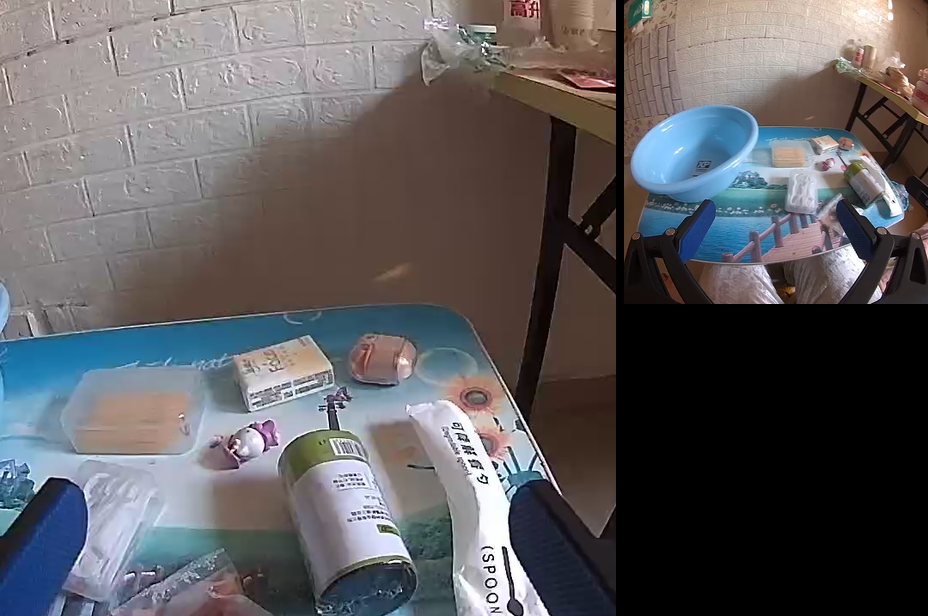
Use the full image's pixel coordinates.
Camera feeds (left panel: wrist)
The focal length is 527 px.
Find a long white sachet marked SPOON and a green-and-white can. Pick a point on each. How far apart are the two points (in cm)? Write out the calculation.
Long white sachet marked SPOON: at (485, 540), depth: about 22.5 cm
Green-and-white can: at (352, 523), depth: about 21.4 cm
Offset across the image: about 6.8 cm
Depth offset = 22.5 - 21.4 = 1.1 cm
Total distance = sqrt(offset across the image^2 + depth offset^2) = sqrt(6.8^2 + 1.1^2) = 6.9 cm
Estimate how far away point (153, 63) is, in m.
0.716
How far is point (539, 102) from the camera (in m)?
0.405
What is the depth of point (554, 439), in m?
1.018
